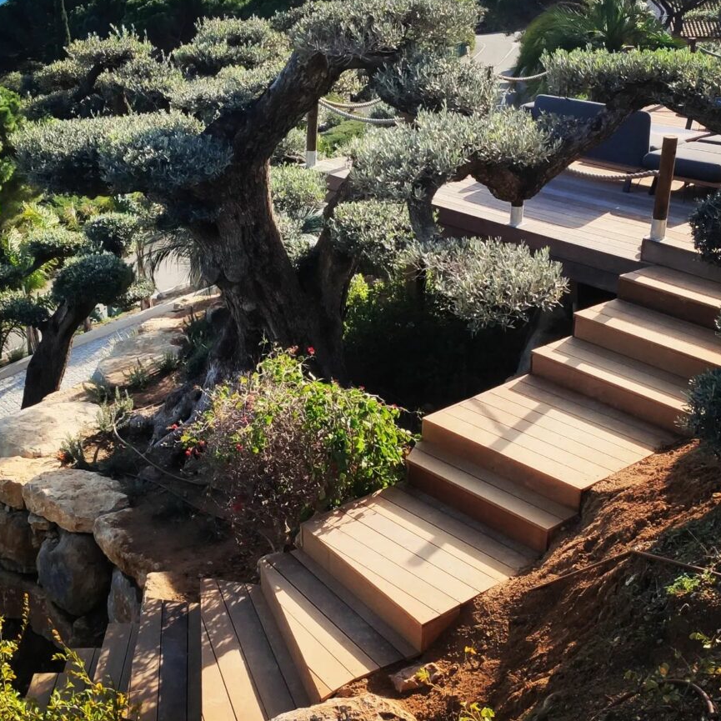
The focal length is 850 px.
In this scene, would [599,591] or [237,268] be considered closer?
[599,591]

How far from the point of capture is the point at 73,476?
7152mm

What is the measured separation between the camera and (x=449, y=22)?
630cm

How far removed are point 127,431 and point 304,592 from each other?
401 centimetres

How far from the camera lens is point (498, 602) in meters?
4.23

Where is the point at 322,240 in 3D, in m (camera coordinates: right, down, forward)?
(-0.33, -1.05, 7.37)

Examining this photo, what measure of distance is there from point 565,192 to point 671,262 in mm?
2494

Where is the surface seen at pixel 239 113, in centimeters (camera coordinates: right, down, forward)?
(-94, -192, 653)

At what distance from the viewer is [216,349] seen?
25.7 ft

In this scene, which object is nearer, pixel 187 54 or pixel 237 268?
pixel 237 268

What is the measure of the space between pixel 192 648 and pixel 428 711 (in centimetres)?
161

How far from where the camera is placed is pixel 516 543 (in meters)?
4.78

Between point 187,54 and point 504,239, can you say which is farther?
point 187,54

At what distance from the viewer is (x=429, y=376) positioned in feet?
24.8

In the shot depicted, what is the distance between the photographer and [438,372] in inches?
299

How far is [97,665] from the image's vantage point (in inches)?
191

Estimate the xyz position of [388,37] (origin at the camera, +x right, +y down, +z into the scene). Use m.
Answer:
(0.20, -2.30, 5.99)

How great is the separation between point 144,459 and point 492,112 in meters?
4.08

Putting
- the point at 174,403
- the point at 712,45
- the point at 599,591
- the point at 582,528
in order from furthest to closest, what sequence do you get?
the point at 712,45, the point at 174,403, the point at 582,528, the point at 599,591

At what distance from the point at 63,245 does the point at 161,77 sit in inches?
107

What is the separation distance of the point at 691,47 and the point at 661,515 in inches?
571

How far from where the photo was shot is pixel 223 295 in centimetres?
733

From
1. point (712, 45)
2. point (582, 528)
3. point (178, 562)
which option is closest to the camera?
point (582, 528)
